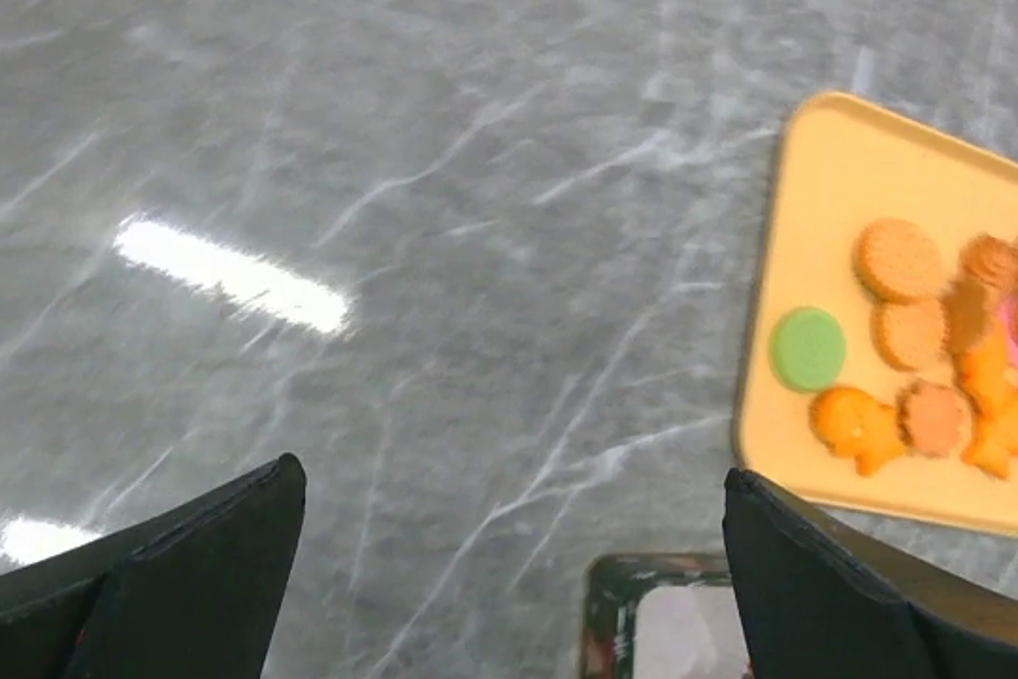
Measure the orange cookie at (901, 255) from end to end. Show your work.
True size ≈ 4.6 cm
Opposite edges: (901, 221), (901, 300)
Size in the image = 300 − 221 = 79 px
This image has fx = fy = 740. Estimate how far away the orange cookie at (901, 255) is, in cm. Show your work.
Depth = focal length × true size ÷ size in the image = 740 × 4.6 ÷ 79 = 43.1 cm
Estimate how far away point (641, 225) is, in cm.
37.4
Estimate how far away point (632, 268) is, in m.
0.372
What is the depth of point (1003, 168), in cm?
44.8
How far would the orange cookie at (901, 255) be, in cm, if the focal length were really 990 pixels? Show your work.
Depth = focal length × true size ÷ size in the image = 990 × 4.6 ÷ 79 = 57.6 cm
